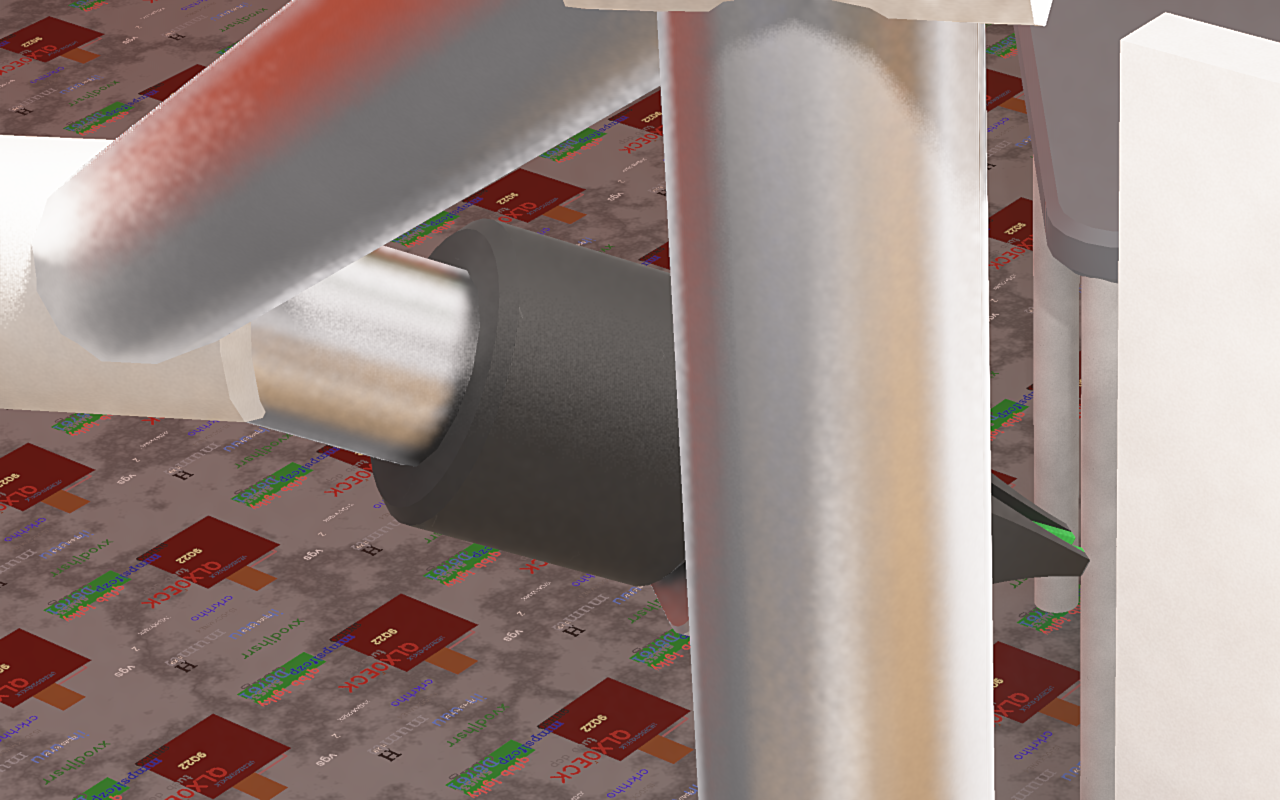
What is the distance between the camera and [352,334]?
2.816ft

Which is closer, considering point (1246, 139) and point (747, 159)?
point (747, 159)

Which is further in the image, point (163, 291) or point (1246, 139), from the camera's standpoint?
point (1246, 139)

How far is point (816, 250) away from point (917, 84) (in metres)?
0.025

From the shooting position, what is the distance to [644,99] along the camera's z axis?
136.68 inches

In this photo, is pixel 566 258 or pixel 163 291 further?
pixel 566 258

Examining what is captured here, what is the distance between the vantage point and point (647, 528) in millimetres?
883

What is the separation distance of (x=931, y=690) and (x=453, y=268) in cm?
30.8

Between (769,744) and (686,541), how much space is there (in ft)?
0.098

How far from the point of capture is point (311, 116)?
2.222ft

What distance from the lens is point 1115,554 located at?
2.307 metres

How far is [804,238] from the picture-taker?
1.816 ft

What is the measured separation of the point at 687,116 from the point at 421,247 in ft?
8.898

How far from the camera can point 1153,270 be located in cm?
110.2

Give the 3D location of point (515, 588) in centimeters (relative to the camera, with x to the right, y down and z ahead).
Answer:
(-8.0, 12.2, 282.7)

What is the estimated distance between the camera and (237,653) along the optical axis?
2773 mm

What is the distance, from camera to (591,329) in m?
0.871

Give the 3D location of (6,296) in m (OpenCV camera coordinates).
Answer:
(-0.121, -0.020, 0.836)

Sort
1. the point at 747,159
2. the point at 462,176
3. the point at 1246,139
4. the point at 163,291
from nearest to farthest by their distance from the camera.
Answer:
the point at 747,159 < the point at 462,176 < the point at 163,291 < the point at 1246,139

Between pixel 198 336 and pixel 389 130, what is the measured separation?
0.518 feet

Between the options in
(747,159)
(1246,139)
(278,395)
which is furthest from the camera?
(1246,139)

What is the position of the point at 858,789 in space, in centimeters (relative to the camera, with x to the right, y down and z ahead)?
(3.0, 5.3, 59.6)

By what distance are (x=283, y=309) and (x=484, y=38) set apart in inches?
9.78
